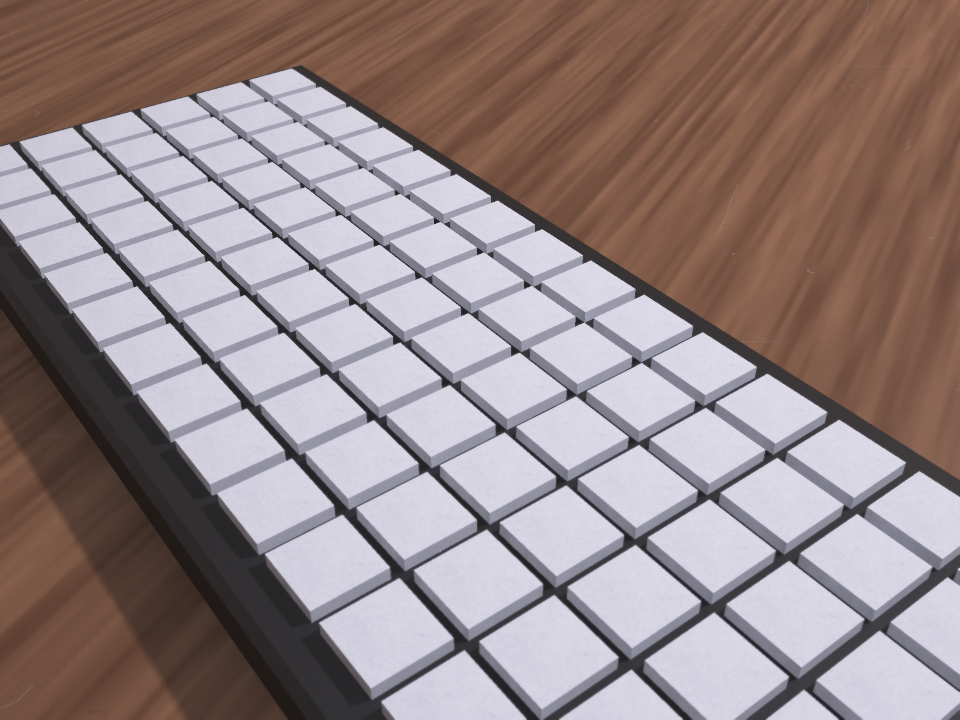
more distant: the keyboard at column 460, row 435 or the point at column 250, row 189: the point at column 250, row 189
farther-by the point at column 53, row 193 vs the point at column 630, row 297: 4.3cm
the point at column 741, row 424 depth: 21.9cm
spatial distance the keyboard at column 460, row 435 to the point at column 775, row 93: 23.4cm
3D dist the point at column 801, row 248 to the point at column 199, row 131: 18.1cm
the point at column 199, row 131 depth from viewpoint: 32.5cm
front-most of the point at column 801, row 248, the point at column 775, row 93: the point at column 801, row 248
